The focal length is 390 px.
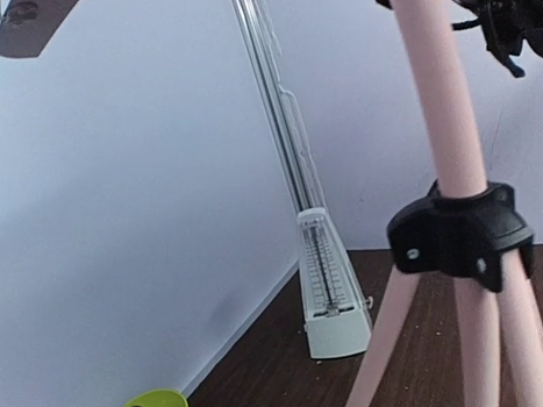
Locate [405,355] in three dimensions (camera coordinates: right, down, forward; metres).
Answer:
(0.178, 0.200, 0.472)

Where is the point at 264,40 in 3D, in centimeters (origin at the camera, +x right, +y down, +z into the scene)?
(-1.6, -34.6, 78.3)

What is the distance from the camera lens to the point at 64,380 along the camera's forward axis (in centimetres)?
40.0

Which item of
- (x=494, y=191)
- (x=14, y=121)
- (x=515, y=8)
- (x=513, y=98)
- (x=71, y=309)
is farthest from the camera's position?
(x=513, y=98)

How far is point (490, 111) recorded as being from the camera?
0.619 meters

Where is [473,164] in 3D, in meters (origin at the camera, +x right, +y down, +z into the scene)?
(0.073, -0.015, 0.129)

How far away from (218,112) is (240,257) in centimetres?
26.7

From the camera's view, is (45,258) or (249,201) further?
(249,201)

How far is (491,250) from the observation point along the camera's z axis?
0.117 meters

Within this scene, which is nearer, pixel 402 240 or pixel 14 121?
pixel 402 240

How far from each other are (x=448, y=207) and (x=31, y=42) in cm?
20.2

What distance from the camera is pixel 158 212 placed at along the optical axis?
0.564 metres

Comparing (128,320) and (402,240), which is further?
(128,320)

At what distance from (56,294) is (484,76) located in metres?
0.741

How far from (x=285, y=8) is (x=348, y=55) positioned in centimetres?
16.5

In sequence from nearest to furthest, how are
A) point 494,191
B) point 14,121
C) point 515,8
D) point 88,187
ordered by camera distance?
point 494,191, point 515,8, point 14,121, point 88,187

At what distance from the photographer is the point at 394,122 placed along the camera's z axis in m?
0.723

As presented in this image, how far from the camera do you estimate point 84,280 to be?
45.1 cm

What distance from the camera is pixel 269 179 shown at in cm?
80.6

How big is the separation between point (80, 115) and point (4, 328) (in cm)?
28.3

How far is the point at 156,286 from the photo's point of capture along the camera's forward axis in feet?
1.781

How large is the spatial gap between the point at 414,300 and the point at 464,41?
1.499 ft

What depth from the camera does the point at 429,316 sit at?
52.9 cm
